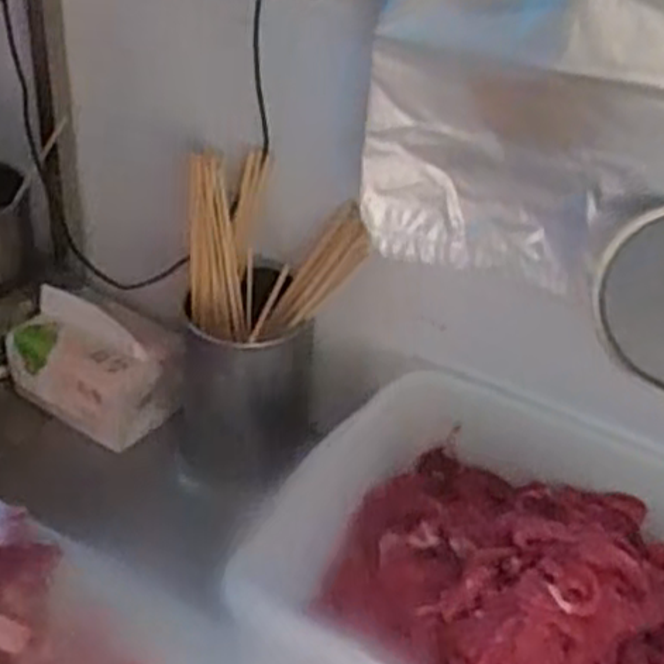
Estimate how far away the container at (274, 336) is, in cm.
77.2
